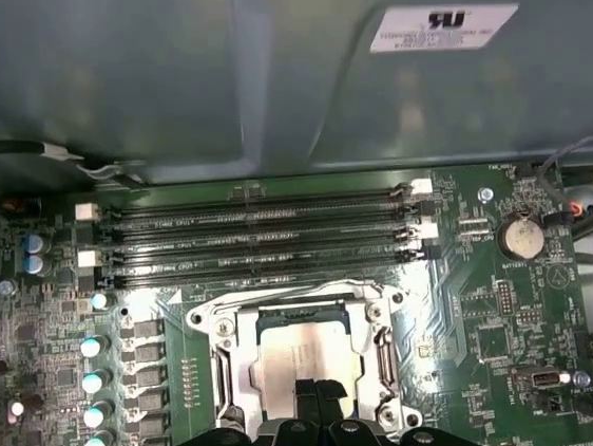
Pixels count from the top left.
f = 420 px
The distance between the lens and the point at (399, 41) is 10cm.
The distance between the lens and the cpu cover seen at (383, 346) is 19cm.
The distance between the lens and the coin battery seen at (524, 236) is 20cm.
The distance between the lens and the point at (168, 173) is 19cm.
